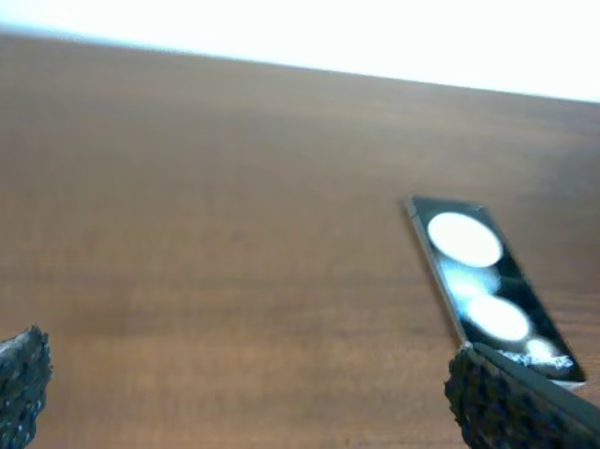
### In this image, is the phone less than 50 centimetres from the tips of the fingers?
yes

